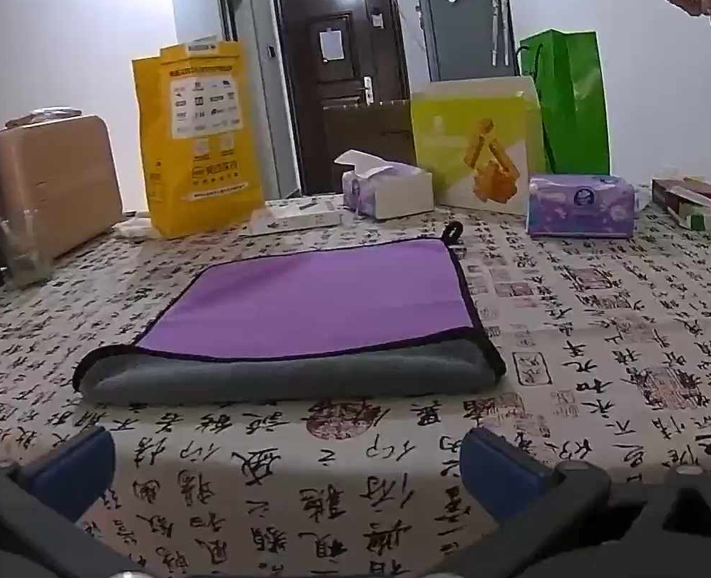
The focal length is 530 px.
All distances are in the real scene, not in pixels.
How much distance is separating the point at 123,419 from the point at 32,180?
57.4 cm

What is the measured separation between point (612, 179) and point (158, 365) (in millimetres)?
546

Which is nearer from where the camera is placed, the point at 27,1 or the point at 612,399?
the point at 612,399

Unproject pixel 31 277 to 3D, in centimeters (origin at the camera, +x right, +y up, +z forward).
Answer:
(-46.5, 2.0, 66.3)

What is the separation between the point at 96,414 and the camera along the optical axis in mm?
330

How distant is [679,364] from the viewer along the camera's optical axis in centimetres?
31.8

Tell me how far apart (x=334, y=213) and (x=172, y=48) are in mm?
361

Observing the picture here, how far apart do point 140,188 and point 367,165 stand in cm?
274.1

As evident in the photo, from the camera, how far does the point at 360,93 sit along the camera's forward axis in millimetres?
4900

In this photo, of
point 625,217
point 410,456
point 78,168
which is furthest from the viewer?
point 78,168

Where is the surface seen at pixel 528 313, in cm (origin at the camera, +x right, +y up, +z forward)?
(14.5, -2.0, 42.5)

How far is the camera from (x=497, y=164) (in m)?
0.733

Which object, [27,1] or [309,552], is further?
[27,1]

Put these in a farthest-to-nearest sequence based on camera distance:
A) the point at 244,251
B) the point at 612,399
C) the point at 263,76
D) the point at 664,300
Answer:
1. the point at 263,76
2. the point at 244,251
3. the point at 664,300
4. the point at 612,399

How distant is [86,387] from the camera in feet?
1.103

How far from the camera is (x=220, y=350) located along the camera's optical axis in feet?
1.328

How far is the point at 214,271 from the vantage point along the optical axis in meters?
0.603

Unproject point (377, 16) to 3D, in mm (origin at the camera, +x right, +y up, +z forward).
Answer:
(273, 2625, 4640)

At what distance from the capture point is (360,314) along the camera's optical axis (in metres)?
0.448

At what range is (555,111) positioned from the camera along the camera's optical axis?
723 millimetres

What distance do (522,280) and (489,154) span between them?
30.4 cm

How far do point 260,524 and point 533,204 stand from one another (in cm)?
48.7

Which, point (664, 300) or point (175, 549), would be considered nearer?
point (175, 549)
